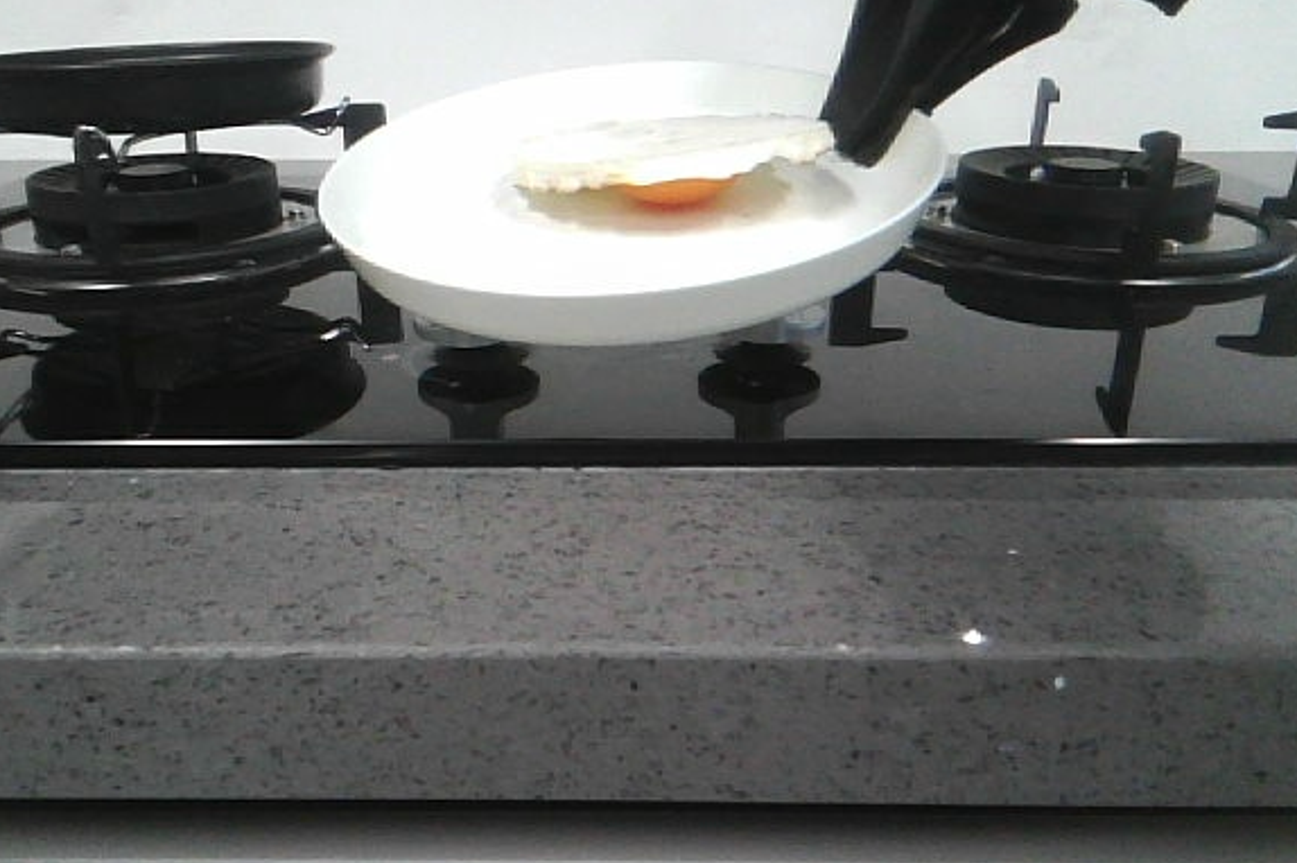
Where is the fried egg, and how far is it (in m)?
(663, 161), 0.303 m
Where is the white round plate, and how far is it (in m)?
(421, 186), 0.378 m
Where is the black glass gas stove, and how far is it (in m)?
(123, 301), 0.449 m
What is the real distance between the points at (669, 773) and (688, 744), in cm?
0.9
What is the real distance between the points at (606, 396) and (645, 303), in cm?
59.5
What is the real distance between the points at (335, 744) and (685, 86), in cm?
27.3
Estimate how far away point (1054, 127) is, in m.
0.767
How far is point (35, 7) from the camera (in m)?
0.758
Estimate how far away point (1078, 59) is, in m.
0.756
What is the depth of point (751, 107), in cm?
39.6
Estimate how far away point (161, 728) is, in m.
0.240
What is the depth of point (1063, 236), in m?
0.471
